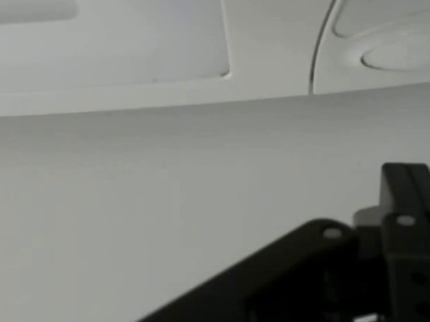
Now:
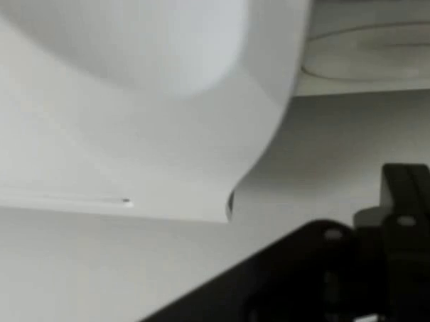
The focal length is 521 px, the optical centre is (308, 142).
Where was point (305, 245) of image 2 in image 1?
on the gripper
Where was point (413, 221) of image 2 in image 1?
on the gripper
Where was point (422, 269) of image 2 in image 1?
on the gripper
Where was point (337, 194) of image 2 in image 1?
hidden
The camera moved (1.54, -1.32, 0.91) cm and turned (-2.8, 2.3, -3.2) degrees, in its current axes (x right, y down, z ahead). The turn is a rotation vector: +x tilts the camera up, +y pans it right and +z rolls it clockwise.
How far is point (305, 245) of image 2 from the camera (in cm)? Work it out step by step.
In image 1: it moves with the camera, so can't triangulate
Depth ≈ 11.5 cm
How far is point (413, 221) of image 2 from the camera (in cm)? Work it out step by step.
In image 1: it moves with the camera, so can't triangulate
Depth ≈ 12.8 cm
